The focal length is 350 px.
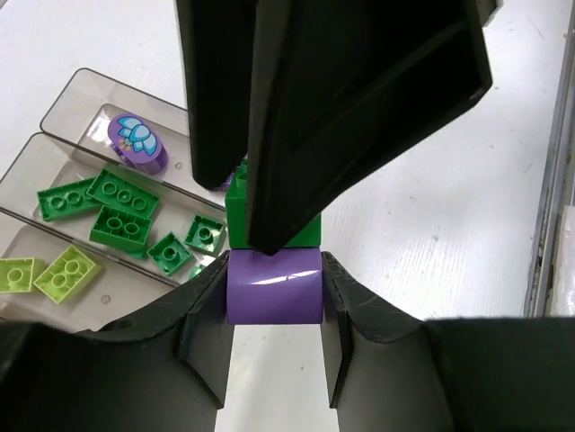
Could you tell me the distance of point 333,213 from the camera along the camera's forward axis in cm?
39.7

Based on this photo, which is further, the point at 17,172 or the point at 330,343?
the point at 17,172

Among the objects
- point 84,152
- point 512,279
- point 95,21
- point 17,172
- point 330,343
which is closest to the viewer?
point 330,343

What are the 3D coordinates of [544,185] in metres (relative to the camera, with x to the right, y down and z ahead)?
(0.319, -0.044, 0.437)

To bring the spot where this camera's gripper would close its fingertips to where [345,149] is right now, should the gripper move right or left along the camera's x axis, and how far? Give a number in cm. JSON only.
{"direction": "right", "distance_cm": 2.2}

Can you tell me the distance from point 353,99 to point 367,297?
0.052 m

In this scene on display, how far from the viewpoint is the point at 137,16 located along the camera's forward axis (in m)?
0.436

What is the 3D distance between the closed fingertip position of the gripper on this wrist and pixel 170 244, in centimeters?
23.6

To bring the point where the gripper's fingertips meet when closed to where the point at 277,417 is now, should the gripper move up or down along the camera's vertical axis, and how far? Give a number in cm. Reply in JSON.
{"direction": "down", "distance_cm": 17.4}

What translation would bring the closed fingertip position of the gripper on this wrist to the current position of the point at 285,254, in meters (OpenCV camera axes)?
(0.004, -0.005, -0.028)

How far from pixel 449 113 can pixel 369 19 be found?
0.033 m

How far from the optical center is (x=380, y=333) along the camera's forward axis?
66 millimetres

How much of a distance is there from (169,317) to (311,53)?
6.8 centimetres

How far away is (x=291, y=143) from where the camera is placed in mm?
92

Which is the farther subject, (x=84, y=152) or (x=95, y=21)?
(x=95, y=21)

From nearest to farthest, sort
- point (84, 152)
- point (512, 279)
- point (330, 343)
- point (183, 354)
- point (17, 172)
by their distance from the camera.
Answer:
point (183, 354), point (330, 343), point (84, 152), point (17, 172), point (512, 279)

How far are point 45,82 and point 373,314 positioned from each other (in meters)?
0.474

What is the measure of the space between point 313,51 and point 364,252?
328 mm

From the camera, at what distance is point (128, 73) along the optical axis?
0.415m

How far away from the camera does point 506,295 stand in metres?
0.395

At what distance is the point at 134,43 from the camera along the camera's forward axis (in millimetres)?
425

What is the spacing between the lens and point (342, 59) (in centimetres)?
8.6

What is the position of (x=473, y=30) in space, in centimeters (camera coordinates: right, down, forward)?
(4.4, -4.5, 8.3)

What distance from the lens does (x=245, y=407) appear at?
338 mm

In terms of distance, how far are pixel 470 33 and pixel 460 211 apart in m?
0.370

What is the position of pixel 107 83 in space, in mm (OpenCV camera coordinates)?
(-213, -160, 406)

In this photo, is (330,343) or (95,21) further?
(95,21)
